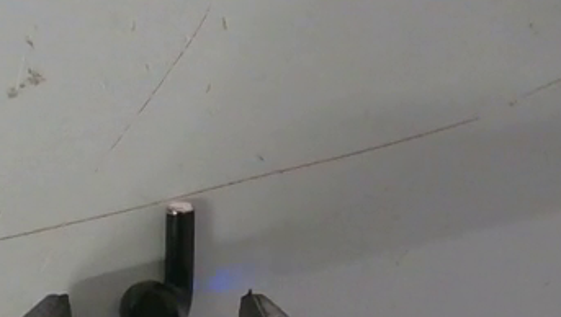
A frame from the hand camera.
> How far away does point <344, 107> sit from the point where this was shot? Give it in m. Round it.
Looks like 0.16 m.
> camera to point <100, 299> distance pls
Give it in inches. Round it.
I'd say 6 in.
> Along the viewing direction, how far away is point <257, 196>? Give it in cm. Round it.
It's 16 cm away.
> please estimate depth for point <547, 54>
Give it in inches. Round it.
Maybe 7 in.
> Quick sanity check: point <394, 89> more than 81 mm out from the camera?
Yep.
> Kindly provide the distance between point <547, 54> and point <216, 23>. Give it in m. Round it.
Just about 0.08 m.
